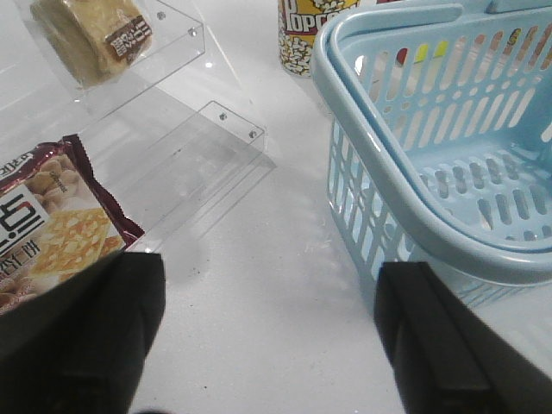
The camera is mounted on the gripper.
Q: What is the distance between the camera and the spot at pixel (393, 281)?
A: around 9.9 cm
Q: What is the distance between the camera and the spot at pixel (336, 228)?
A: around 42.4 cm
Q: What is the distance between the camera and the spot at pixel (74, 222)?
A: around 32.9 cm
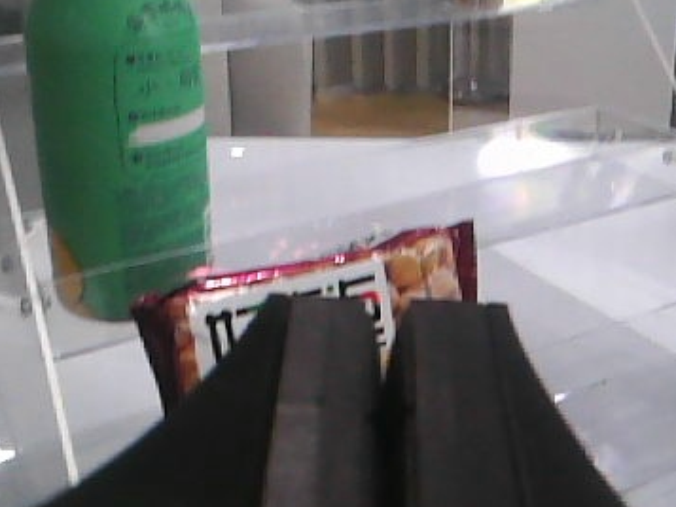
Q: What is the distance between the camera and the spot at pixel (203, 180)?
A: around 38.3 cm
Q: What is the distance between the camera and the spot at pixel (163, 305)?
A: around 33.7 cm
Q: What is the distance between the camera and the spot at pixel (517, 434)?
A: around 8.8 cm
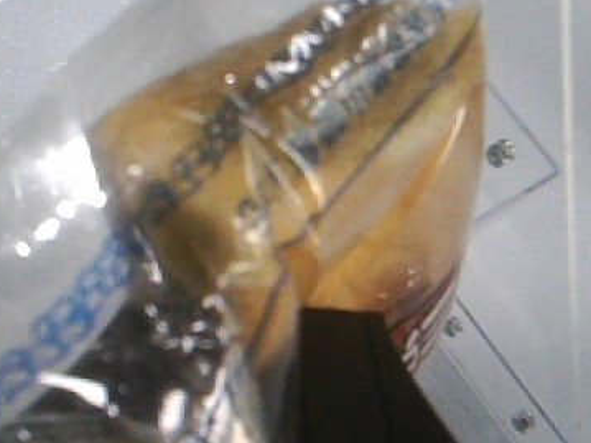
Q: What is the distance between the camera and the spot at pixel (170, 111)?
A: around 13.0 cm
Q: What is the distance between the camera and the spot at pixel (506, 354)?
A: around 35.2 cm
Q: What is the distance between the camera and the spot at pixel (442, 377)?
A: around 34.3 cm
